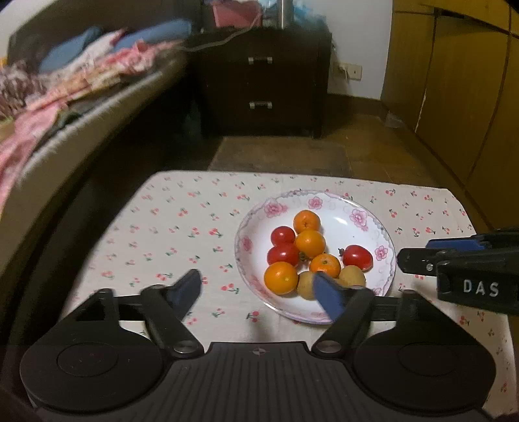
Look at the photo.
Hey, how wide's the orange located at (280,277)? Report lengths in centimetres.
around 3.3 centimetres
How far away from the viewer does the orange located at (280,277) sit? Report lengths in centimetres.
around 23.1 centimetres
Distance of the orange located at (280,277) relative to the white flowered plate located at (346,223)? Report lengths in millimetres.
around 138 millimetres
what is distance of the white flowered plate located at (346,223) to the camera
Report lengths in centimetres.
around 31.3 centimetres
